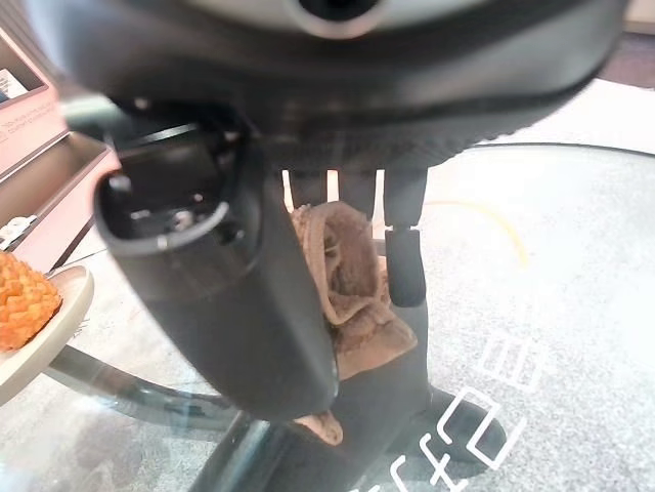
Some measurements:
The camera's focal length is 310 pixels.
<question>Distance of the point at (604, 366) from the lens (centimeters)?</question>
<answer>Maybe 40.7 cm.</answer>
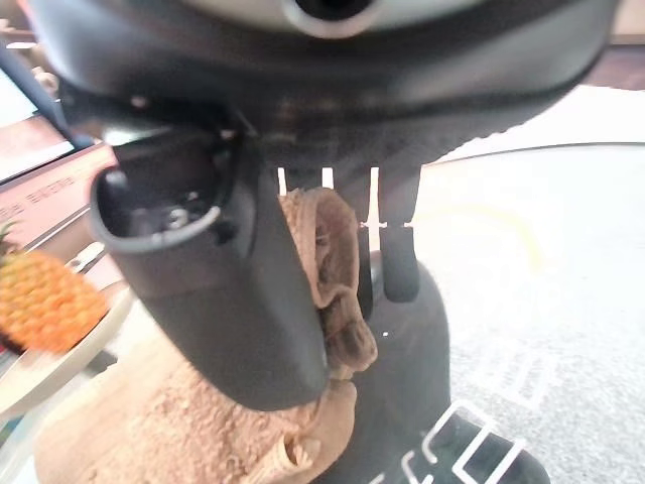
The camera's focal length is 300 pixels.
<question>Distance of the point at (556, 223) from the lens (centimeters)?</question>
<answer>Maybe 60.4 cm.</answer>
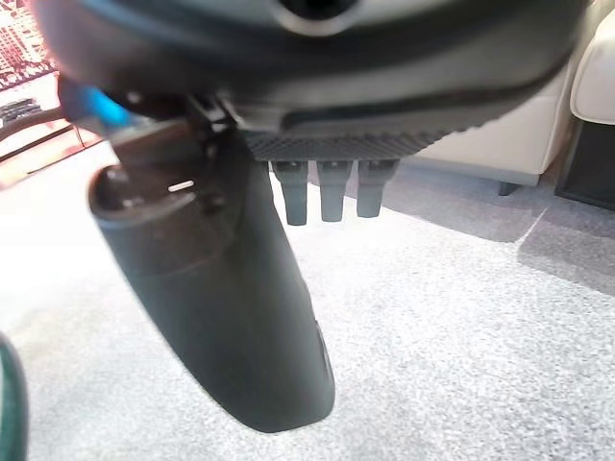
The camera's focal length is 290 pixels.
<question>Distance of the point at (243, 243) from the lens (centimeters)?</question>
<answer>Maybe 7.0 cm.</answer>
